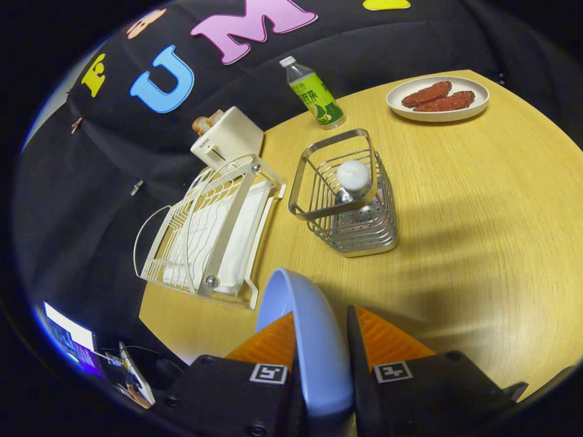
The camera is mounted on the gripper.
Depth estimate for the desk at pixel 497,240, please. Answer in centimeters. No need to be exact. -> 13 centimeters
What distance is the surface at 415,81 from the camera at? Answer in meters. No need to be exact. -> 0.32 meters
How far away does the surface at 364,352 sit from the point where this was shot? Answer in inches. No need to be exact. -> 3 inches
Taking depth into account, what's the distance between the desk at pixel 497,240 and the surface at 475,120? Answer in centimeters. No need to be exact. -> 24 centimeters
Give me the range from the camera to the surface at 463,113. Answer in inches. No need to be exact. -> 8 inches
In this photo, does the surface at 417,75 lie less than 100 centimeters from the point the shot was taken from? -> Yes
